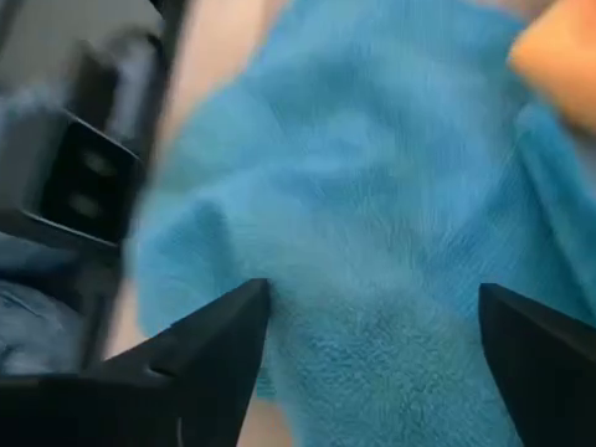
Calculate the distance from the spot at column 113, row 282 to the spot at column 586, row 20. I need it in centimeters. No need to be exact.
20 centimeters
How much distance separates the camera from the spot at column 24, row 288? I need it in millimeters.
190 millimeters
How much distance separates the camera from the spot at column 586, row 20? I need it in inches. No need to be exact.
4 inches
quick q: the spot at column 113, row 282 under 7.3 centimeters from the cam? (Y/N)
N
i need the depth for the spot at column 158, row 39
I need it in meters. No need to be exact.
0.23 meters
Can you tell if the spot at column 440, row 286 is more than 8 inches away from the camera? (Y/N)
N
